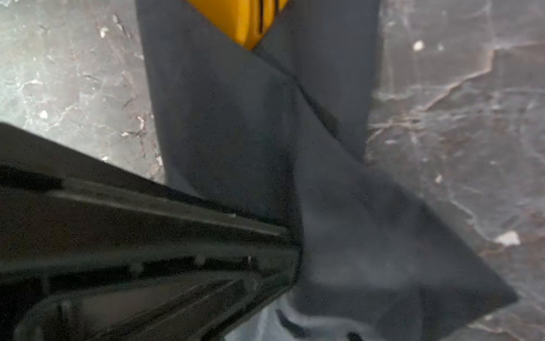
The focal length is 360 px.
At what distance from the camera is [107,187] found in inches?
3.16

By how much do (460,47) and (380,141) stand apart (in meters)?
0.03

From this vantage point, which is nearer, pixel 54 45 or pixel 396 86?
pixel 396 86

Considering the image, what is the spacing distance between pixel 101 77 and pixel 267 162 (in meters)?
0.08

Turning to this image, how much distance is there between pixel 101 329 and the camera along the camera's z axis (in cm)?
9.9

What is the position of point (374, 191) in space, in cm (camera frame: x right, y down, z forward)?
(2.7, 0.5, 9.3)

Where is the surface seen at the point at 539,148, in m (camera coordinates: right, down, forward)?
(0.058, -0.005, 0.076)

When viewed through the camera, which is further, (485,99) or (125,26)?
(125,26)

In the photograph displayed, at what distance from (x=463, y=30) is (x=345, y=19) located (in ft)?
0.09

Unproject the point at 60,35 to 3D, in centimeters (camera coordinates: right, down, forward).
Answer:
(-8.4, -5.0, 14.5)

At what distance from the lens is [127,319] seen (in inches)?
3.95

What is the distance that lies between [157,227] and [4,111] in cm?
15.5

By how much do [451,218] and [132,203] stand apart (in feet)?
0.25

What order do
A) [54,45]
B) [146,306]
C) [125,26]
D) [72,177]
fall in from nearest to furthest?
1. [72,177]
2. [146,306]
3. [125,26]
4. [54,45]

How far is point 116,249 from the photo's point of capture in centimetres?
6.8

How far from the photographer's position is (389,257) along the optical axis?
3.73 inches

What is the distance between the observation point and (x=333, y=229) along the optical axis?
0.322ft

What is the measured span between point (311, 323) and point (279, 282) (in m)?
0.02

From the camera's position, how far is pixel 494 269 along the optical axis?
8.7cm

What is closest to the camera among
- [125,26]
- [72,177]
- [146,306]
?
[72,177]

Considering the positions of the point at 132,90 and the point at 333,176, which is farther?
the point at 132,90

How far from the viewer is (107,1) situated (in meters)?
0.13

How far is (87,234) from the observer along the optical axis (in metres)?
0.07
